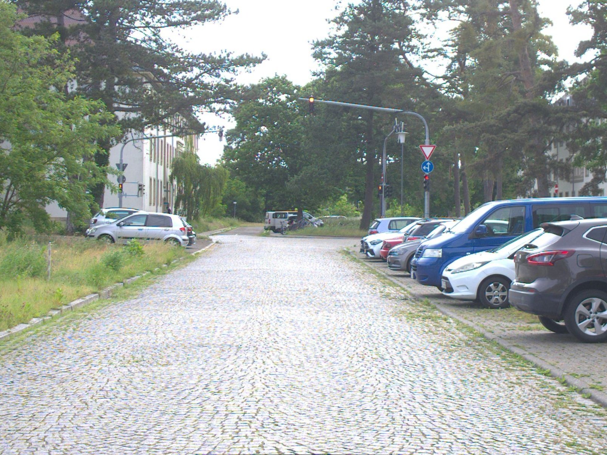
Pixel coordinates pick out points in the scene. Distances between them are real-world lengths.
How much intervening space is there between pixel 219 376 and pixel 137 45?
185 ft

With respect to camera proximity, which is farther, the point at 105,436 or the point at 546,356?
the point at 546,356

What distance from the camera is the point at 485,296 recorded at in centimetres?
2277

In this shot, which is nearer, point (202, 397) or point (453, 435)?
point (453, 435)

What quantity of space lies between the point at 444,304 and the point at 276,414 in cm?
1418

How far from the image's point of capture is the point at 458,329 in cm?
1888

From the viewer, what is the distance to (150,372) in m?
12.5

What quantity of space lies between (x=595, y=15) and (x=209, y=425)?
4033 cm

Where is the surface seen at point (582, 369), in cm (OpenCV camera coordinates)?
(294, 149, 1373)

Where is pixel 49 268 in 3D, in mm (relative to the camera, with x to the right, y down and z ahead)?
(-4917, 787, 25170)

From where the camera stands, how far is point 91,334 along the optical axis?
1638 centimetres

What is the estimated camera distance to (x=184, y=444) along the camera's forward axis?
8601 mm

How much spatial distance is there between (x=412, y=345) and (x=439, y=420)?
225 inches

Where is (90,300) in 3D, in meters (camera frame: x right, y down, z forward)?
(-3.57, 1.22, 21.75)

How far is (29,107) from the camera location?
1778 inches

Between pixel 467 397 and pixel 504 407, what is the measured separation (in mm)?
441

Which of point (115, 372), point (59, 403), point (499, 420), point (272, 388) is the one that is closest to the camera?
point (499, 420)

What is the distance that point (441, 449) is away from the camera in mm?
8551

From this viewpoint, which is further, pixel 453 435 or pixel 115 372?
pixel 115 372

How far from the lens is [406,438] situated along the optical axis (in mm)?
8841

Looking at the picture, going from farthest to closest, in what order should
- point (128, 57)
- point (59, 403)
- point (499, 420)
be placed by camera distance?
point (128, 57), point (59, 403), point (499, 420)

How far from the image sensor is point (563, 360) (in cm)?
1457

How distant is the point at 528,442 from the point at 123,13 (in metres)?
57.5
